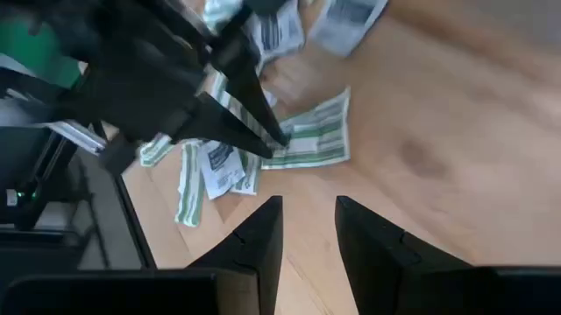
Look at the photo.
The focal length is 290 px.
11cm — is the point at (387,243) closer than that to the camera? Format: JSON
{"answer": true}
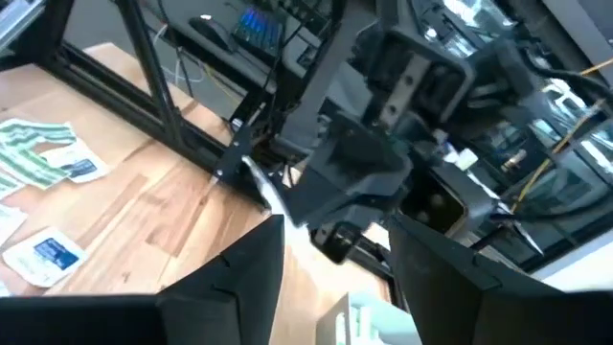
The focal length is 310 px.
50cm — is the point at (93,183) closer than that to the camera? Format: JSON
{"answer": true}
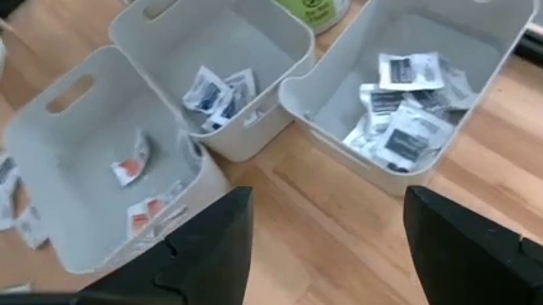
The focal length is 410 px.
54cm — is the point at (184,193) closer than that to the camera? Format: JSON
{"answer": true}
